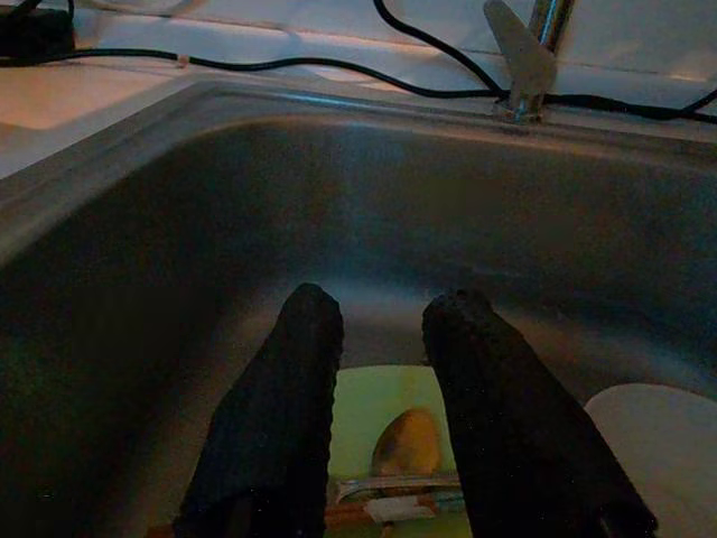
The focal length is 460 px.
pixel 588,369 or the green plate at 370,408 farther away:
pixel 588,369
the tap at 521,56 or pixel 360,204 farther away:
pixel 360,204
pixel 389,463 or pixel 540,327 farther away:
pixel 540,327
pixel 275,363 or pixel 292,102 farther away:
pixel 292,102
